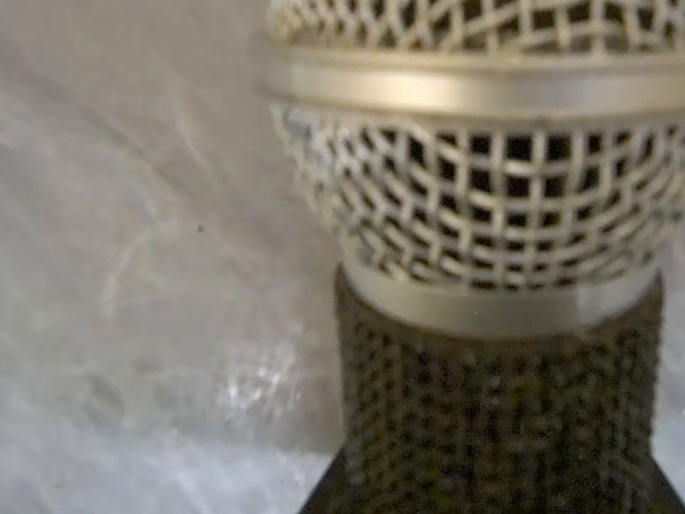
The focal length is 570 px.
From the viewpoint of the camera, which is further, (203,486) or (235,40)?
(203,486)

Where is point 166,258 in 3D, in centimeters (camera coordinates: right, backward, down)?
(-2.7, -10.4, -0.1)

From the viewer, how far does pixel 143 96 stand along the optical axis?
0.311 feet

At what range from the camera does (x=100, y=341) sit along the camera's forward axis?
11.0 centimetres

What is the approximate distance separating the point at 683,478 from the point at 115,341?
10.4cm

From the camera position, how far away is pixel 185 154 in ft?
0.318

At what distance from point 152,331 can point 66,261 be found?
17 millimetres

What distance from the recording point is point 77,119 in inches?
3.84

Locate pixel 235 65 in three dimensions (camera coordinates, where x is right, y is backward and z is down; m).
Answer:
(-0.016, -0.091, -0.028)

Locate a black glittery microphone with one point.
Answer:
(504,26)

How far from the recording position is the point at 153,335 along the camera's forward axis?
0.109 meters

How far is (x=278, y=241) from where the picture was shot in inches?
3.93

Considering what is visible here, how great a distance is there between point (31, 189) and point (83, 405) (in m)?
0.035

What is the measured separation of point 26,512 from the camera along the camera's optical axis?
124 millimetres

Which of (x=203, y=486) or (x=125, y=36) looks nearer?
(x=125, y=36)

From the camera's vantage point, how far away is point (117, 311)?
0.108 meters
